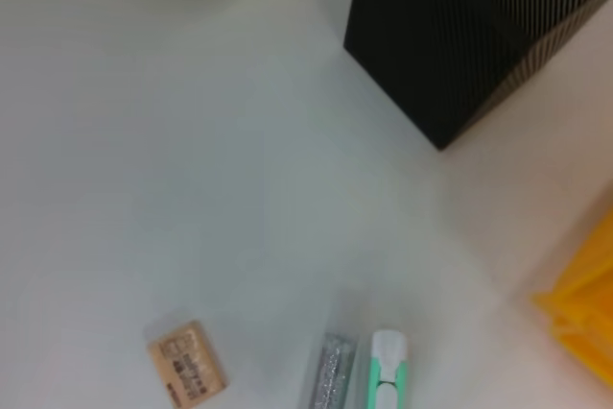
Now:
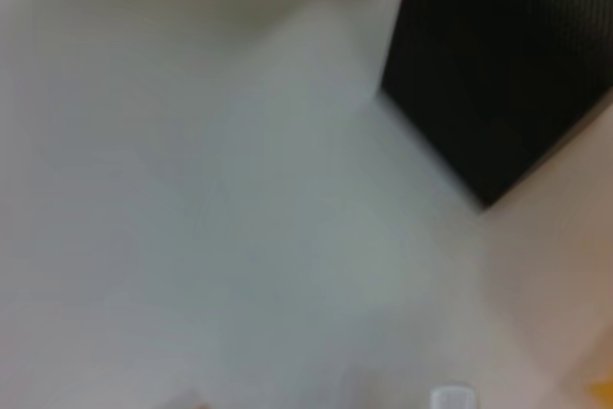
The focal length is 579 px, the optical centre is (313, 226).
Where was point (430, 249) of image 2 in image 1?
[394, 185]
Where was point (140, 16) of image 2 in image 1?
out of view
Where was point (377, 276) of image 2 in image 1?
[347, 209]
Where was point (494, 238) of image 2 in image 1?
[450, 175]
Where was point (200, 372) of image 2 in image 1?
[191, 293]
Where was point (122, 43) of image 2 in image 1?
out of view
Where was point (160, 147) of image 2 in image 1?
[148, 89]
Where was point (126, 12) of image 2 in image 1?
out of view
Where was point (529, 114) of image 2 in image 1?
[478, 66]
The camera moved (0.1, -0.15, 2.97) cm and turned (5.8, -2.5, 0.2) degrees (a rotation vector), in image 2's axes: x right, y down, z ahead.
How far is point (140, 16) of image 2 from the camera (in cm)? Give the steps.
Match in image 1: out of view, so can't triangulate
Depth by eye ≈ 27.2 cm
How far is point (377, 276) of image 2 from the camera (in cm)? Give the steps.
Match in image 1: (347, 209)
Lens distortion: small
Without the rotation = (347, 209) rotated by (-5.8, 2.5, -0.2) degrees = (373, 268)
Parallax in y = 268 - 276 = -8 px, too small to triangulate
Depth by eye ≈ 24.5 cm
